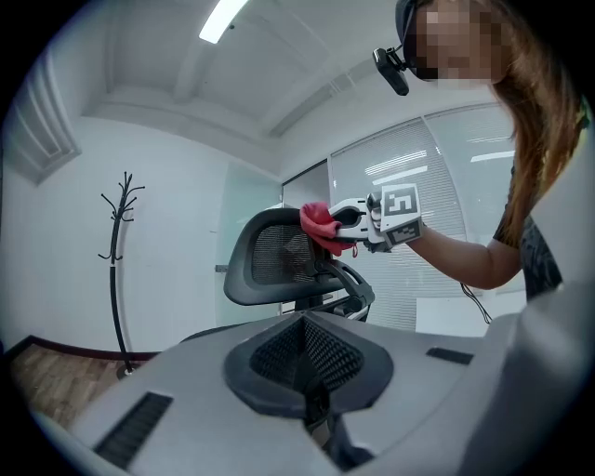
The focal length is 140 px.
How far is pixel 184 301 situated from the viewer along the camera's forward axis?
1.137 meters

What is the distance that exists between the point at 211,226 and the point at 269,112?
211.5cm

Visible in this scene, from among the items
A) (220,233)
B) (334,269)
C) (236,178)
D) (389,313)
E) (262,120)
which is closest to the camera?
(334,269)

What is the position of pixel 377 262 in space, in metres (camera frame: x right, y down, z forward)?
(0.684, 0.205, 1.105)

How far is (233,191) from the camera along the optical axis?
5.387 feet

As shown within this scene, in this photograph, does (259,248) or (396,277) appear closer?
(259,248)

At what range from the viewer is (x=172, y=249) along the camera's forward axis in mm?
1128

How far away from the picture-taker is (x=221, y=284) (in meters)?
1.423

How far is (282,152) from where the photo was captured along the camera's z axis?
2310mm

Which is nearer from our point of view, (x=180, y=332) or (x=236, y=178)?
(x=180, y=332)

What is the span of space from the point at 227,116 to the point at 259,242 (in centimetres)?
268.3

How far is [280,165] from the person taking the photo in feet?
7.457

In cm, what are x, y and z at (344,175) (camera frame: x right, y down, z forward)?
(50.4, -70.0, 142.0)

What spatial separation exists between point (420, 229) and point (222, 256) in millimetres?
1681

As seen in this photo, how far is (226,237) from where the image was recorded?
59.99 inches

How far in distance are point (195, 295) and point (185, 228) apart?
0.715 m

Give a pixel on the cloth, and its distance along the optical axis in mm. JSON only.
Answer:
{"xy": [322, 224], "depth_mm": 256}

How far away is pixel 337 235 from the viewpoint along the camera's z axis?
0.845 feet
